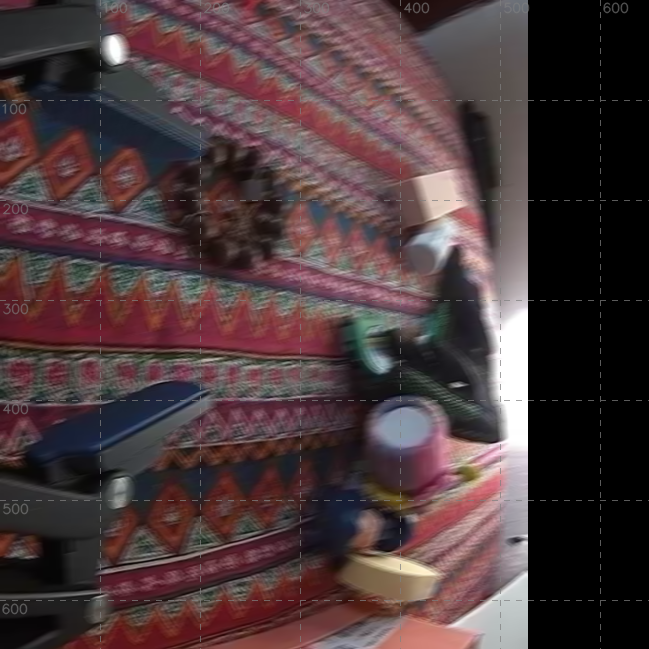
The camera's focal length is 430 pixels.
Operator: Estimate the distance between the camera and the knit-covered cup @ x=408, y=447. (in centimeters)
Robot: The estimated depth of the knit-covered cup @ x=408, y=447 from the camera is 30.5 cm.
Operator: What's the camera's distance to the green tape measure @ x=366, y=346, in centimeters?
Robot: The z-distance from the camera to the green tape measure @ x=366, y=346 is 36.6 cm.
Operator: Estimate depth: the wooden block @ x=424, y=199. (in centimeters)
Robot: The image puts the wooden block @ x=424, y=199 at a depth of 43.8 cm.
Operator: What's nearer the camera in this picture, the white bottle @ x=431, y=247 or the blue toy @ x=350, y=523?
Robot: Of the white bottle @ x=431, y=247 and the blue toy @ x=350, y=523, the lower depth value goes to the blue toy.
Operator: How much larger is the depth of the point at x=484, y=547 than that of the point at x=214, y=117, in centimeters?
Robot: Along the optical axis, the point at x=484, y=547 is offset behind the point at x=214, y=117 by 24.3 cm.
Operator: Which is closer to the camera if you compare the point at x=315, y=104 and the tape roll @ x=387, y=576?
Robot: Depth-wise, of the point at x=315, y=104 and the tape roll @ x=387, y=576, the nearer is the tape roll @ x=387, y=576.
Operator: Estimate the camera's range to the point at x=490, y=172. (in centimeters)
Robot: From the viewpoint of this photo, the point at x=490, y=172 is 71.7 cm away.
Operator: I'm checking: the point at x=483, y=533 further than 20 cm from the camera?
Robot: Yes.
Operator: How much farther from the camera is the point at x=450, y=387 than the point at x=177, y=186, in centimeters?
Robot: How much farther the point at x=450, y=387 is than the point at x=177, y=186 from the camera: 9.0 cm.
